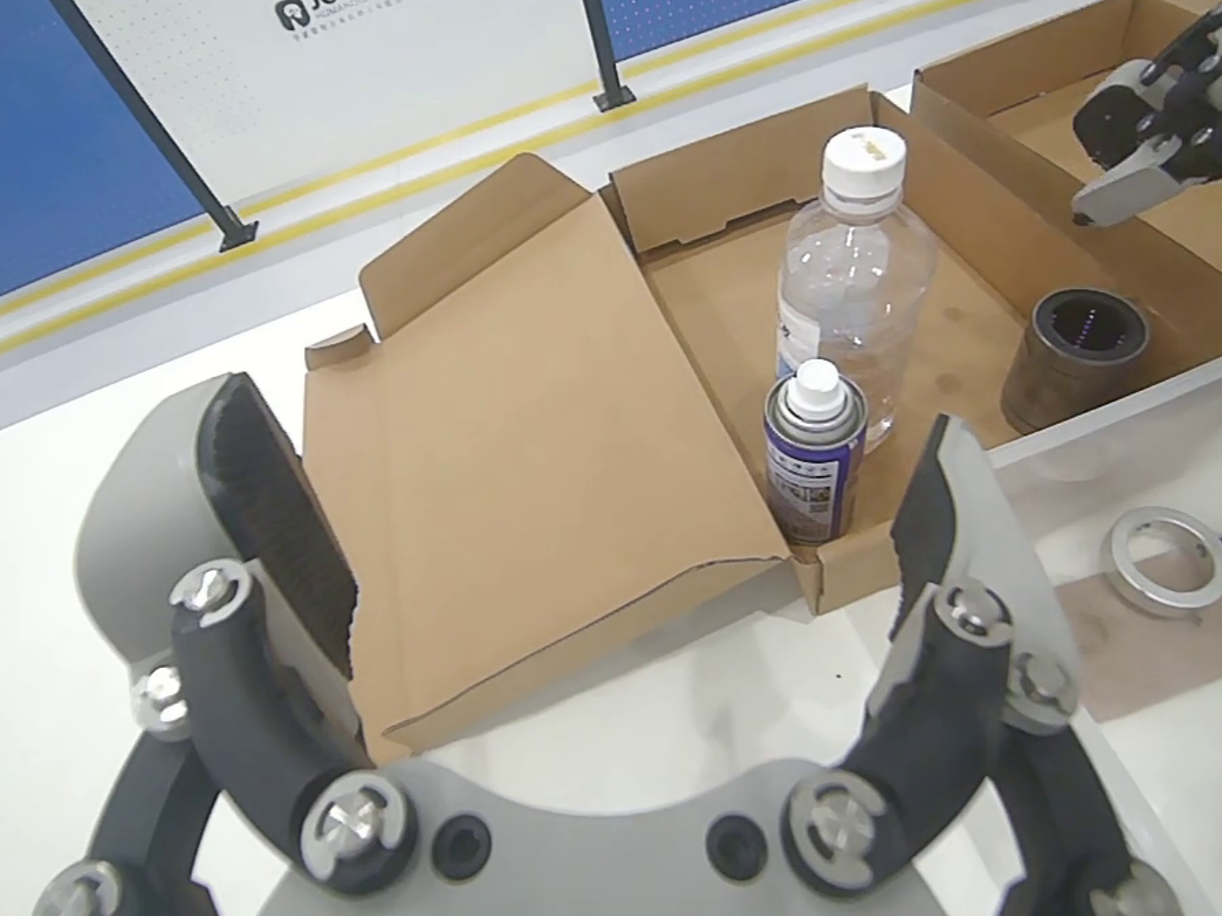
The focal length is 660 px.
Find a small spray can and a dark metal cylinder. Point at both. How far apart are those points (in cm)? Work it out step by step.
Small spray can: pixel (816, 455), depth ≈ 28.3 cm
Dark metal cylinder: pixel (1071, 359), depth ≈ 30.1 cm
Offset in the image plane ≈ 13.5 cm
Depth offset = 30.1 − 28.3 = 1.8 cm
Straight-line distance = √(offset in the image plane² + depth offset²) = √(13.5² + 1.8²) = 13.6 cm
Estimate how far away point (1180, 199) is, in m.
0.432
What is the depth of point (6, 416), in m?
2.102
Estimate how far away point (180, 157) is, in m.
2.186
